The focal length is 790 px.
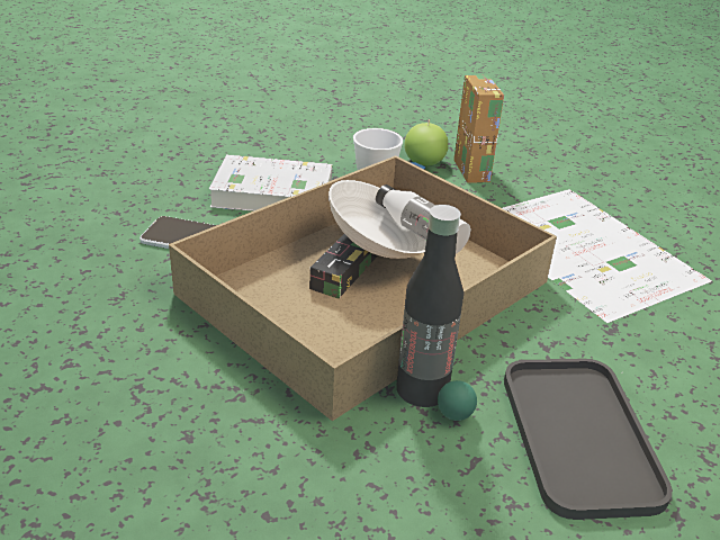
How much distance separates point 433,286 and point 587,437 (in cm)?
24.2

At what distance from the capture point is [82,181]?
1245mm

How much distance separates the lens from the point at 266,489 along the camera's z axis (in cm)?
76.6

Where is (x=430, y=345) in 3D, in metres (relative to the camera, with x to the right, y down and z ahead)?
(0.073, 0.079, 0.819)

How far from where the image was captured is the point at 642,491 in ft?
2.556

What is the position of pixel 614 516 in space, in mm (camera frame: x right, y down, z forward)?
(247, 239, 753)

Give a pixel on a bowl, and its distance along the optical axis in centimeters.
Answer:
(371,222), 109.6 centimeters

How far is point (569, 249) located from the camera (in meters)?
1.155

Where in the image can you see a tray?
(585, 440)

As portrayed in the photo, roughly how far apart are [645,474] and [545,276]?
1.114 ft

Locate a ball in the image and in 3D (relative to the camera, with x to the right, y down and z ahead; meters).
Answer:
(457, 401), at (0.103, 0.138, 0.828)

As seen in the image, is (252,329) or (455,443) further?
(252,329)

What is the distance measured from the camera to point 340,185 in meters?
1.068

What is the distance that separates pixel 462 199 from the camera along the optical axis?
44.71 inches

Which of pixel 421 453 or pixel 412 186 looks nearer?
pixel 421 453

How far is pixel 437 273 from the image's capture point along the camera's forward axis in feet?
2.565

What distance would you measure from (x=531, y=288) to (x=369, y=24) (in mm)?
1153

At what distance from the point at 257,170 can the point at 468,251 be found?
0.359 metres

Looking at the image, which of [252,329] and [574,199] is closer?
[252,329]

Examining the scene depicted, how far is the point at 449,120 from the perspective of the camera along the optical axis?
1519 millimetres
